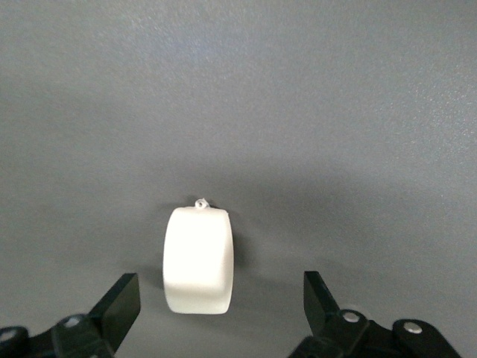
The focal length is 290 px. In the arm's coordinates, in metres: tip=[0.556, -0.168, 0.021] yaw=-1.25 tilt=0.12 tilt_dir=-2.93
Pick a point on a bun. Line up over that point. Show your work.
Bun: at (198, 259)
Spot straight below the gripper: (222, 291)
Error right in the image ≈ -0.011 m
Error up in the image ≈ 0.024 m
Image right, in the arm's axes = (cos(yaw), sin(yaw)) = (cos(-1.25), sin(-1.25)) = (0.315, -0.949)
Image up, in the arm's axes = (-sin(yaw), cos(yaw)) = (0.949, 0.315)
Move = error right × image right + error up × image up = -0.011 × (0.315, -0.949) + 0.024 × (0.949, 0.315) = (0.019, 0.018) m
New position = tip + move = (0.556, -0.168) + (0.019, 0.018) = (0.575, -0.150) m
Length of the move = √(0.019² + 0.018²) = 0.026 m
Lined up already (within 0.02 m)? 0.026 ≥ 0.02, so no
